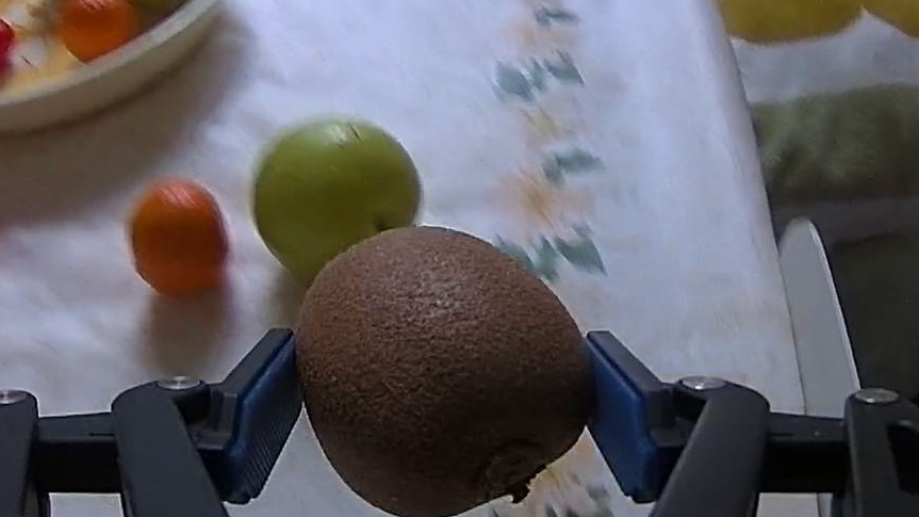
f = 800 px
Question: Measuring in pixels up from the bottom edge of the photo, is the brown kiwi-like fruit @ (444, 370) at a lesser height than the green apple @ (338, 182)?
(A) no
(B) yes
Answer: B

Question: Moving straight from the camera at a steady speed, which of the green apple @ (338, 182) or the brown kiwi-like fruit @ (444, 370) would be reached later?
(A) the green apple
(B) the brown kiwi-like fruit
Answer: A

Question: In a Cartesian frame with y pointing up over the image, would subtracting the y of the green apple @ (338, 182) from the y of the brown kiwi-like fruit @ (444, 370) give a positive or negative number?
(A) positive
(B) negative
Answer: B

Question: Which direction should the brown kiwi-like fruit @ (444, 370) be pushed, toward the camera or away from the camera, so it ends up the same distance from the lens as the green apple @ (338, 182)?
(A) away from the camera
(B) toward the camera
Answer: A

